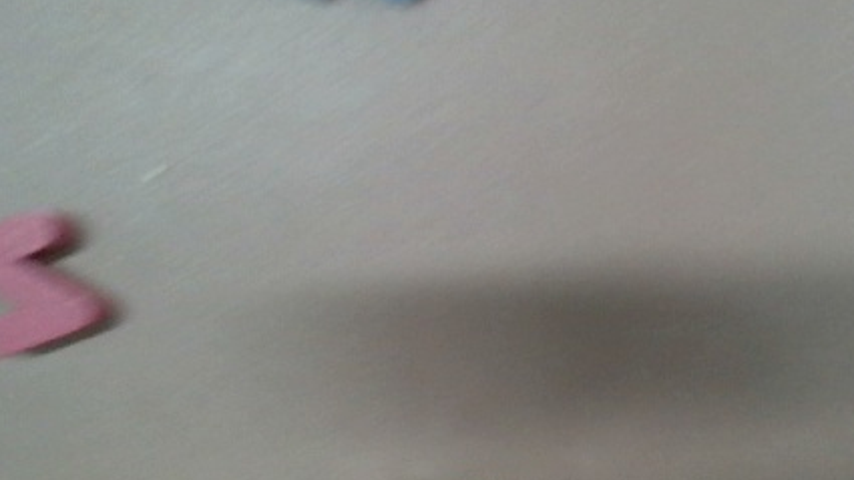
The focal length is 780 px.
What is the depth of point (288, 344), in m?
0.160
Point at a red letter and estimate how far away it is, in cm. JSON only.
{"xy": [27, 286], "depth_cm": 14.8}
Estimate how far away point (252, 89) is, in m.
0.156
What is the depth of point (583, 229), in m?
0.162
